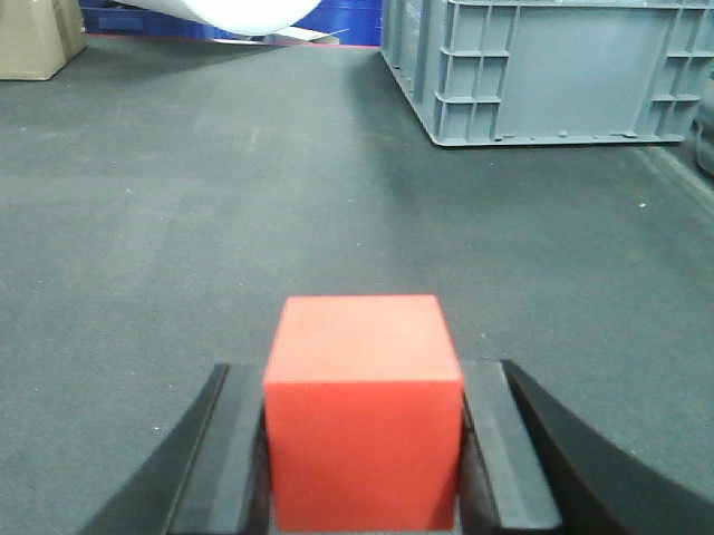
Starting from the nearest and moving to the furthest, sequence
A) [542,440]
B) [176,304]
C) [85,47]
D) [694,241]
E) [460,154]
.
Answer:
[542,440] → [176,304] → [694,241] → [460,154] → [85,47]

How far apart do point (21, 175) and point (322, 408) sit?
77.1 centimetres

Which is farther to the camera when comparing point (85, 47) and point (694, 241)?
point (85, 47)

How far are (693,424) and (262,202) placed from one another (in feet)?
1.635

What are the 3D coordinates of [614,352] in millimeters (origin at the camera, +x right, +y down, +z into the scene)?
(221, 91, 480)

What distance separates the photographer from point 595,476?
0.077 meters

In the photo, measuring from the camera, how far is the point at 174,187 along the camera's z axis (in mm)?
713

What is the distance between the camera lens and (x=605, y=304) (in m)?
0.535

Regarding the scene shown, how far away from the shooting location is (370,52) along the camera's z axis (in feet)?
4.144

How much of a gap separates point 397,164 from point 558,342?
1.273 feet

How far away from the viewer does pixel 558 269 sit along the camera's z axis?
585mm

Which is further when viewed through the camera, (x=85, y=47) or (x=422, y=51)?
(x=85, y=47)

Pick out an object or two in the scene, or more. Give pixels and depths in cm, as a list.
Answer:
- grey crate [558,68]: 79.0 cm
- magnetic block [364,414]: 9.5 cm

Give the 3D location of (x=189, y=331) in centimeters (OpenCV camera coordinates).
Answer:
(-14.7, 7.4, 48.4)

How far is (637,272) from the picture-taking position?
0.584m

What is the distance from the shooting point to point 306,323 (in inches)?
4.42

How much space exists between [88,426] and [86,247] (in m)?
0.253

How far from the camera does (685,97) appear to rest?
82.4cm
